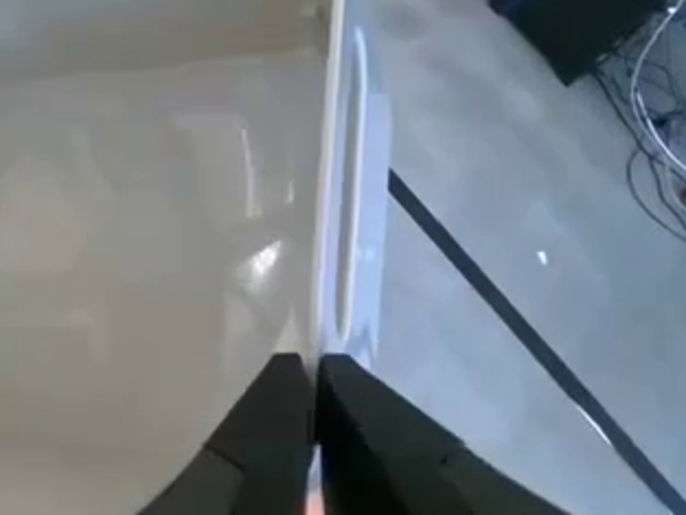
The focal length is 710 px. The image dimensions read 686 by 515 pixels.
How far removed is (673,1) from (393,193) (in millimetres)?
986

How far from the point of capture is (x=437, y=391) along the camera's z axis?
1.482m

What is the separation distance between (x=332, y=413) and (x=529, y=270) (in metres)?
1.748

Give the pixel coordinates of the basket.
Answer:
(9, 213)

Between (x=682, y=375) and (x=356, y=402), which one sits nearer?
(x=356, y=402)

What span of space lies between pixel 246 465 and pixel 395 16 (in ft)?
7.044

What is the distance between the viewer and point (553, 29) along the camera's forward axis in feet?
7.444

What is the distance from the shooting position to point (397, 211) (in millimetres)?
1682

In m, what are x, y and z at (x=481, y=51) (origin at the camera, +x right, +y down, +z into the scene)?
(0.393, -0.602, 2.187)

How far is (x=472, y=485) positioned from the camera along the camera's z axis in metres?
0.069

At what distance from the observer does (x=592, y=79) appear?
7.797 ft

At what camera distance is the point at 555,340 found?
5.572 feet

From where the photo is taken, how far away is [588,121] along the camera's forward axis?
2.238 meters

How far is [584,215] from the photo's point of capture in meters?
1.985

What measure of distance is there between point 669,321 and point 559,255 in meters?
0.321

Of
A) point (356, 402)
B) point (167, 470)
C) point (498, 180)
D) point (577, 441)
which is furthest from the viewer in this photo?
point (498, 180)

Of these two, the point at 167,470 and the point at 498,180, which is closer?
the point at 167,470

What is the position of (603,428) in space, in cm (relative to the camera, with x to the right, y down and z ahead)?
(55.2, 36.9, 162.4)
